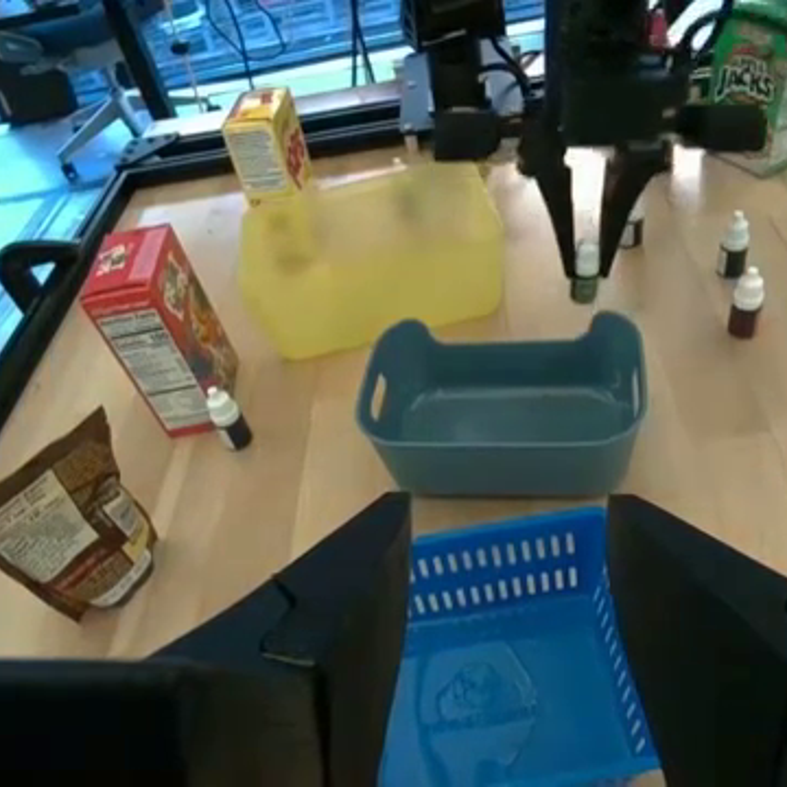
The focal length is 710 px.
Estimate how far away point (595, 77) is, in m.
0.336
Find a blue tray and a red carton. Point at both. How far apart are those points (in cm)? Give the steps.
Blue tray: at (514, 709), depth ≈ 32.1 cm
Red carton: at (145, 302), depth ≈ 40.6 cm
Difference across the image ≈ 28.4 cm
Depth difference = 40.6 - 32.1 = 8.5 cm
Distance = √(difference across the image² + depth difference²) = √(28.4² + 8.5²) = 29.6 cm
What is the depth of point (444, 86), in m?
0.682
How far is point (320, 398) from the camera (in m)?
0.489
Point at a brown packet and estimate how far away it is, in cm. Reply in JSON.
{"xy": [57, 525], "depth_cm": 35.4}
